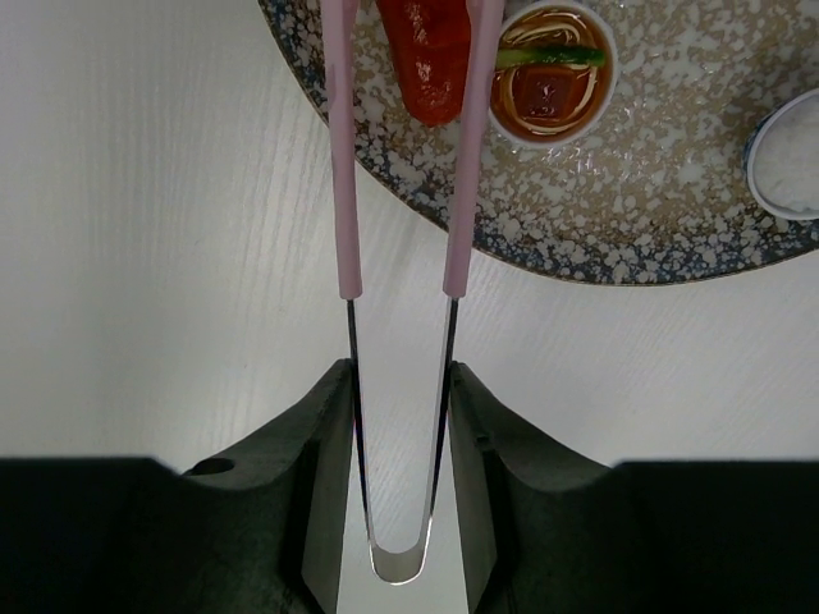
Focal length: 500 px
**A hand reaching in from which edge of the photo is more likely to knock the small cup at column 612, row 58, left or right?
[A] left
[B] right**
B

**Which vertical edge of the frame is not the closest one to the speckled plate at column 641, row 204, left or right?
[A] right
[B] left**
B

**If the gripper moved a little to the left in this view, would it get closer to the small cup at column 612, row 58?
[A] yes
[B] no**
B

